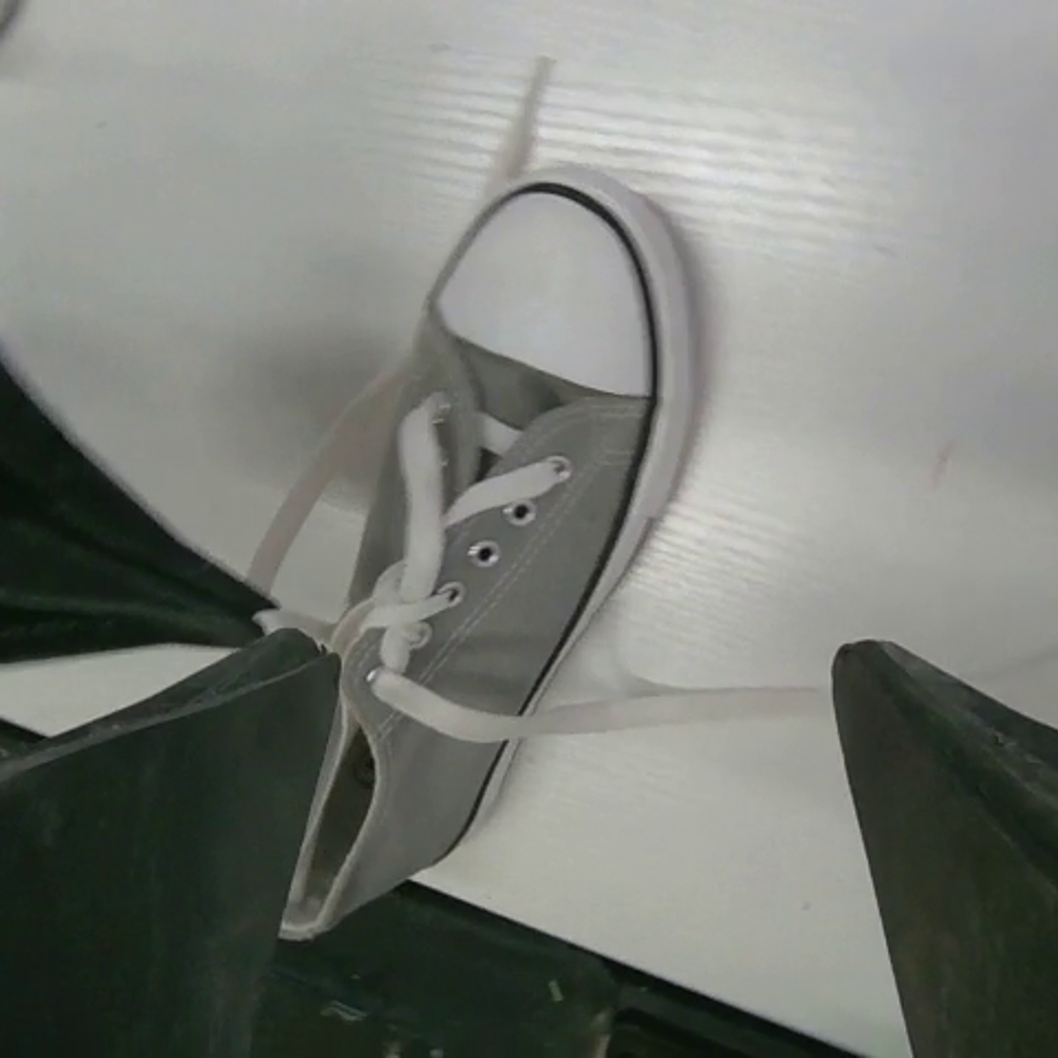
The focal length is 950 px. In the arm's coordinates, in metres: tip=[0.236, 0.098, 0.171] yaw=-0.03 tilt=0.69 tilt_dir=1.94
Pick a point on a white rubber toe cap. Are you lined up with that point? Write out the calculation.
White rubber toe cap: at (545, 292)
Spot straight below the gripper: (751, 457)
Offset right in the picture ~ -0.054 m
Offset up in the picture ~ 0.052 m
Picture right, in the arm's axes = (cos(yaw), sin(yaw)) = (cos(-0.03), sin(-0.03)) = (1.000, -0.030)
Picture up, in the arm's axes = (-sin(yaw), cos(yaw)) = (0.030, 1.000)
Move = offset right * picture right + offset up * picture up = -0.054 * (1.000, -0.030) + 0.052 * (0.030, 1.000) = (-0.052, 0.054) m
New position = tip + move = (0.236, 0.098) + (-0.052, 0.054) = (0.184, 0.152) m
Distance to move = sqrt((-0.052)**2 + 0.054**2) = 0.075 m
Lined up (within 0.02 m)? 0.075 >= 0.02, so no
